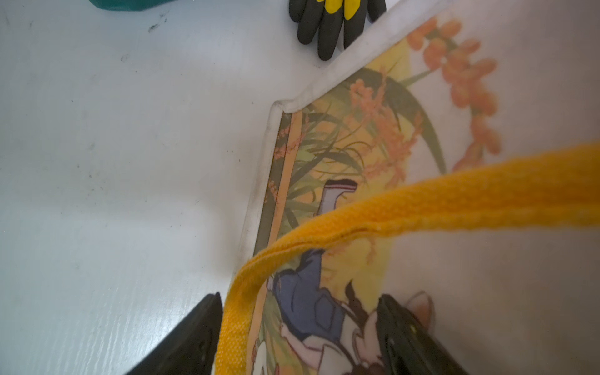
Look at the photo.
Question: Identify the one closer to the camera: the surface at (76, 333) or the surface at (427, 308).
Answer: The surface at (427, 308).

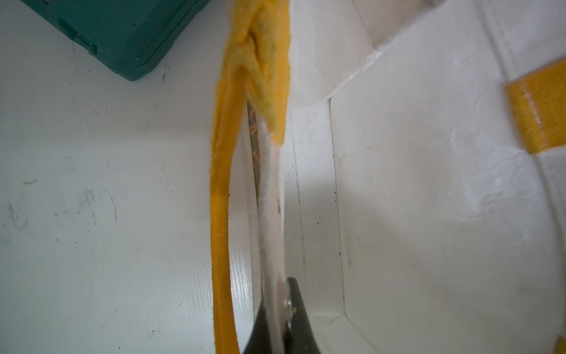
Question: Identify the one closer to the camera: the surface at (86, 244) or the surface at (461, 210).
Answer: The surface at (461, 210).

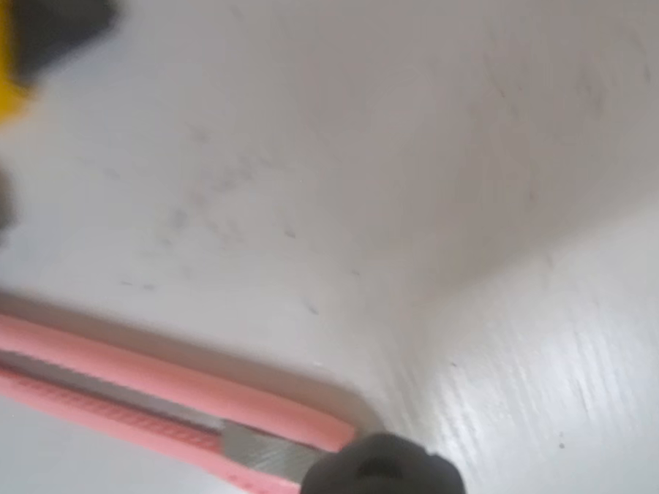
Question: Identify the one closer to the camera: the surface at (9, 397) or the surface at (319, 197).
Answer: The surface at (319, 197).

